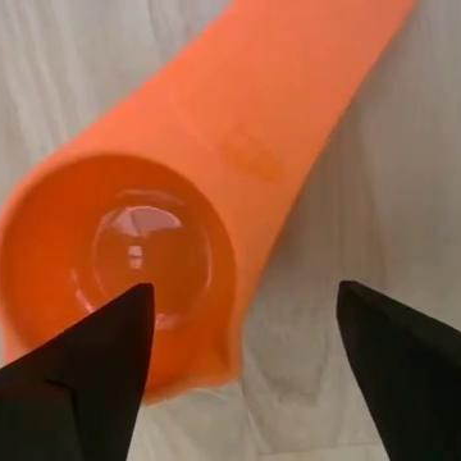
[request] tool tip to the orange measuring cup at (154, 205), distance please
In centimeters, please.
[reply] My estimate: 3.7 centimeters.
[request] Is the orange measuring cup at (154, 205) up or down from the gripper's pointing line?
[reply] It's up.
